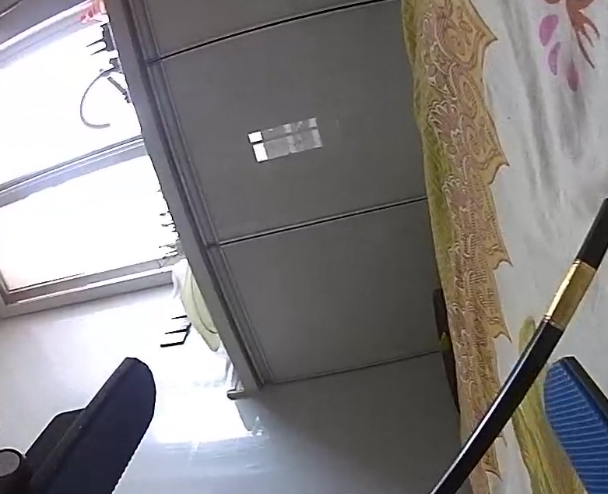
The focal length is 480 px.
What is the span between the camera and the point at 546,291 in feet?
0.571

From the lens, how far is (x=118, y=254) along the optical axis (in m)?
1.848

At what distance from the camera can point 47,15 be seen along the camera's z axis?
50.38 inches

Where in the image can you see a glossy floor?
(275,469)

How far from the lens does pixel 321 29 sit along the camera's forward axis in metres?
0.787

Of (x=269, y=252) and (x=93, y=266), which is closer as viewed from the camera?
(x=269, y=252)

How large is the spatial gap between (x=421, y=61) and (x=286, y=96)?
582mm

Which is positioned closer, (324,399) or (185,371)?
(324,399)

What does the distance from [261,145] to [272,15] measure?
244mm

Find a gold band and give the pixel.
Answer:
(570, 296)

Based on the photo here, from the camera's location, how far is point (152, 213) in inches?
68.23

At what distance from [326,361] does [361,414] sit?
154 millimetres

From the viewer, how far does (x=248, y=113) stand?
0.864m

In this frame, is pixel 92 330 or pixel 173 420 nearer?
pixel 173 420

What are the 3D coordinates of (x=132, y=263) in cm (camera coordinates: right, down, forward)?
(-69.4, 7.0, 186.2)

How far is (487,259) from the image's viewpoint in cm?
26.6

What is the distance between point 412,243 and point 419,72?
674 millimetres

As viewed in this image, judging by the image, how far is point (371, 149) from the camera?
88.0cm

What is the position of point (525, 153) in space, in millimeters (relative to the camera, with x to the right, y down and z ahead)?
(81, -34, 162)
